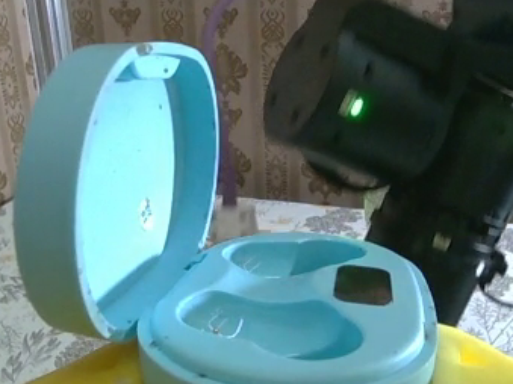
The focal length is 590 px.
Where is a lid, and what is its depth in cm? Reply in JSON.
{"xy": [120, 150], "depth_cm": 9.1}
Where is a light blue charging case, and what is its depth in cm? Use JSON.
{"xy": [268, 303], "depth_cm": 8.3}
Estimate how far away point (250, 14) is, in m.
0.762
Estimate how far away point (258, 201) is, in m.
0.770
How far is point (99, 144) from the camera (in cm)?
8.4
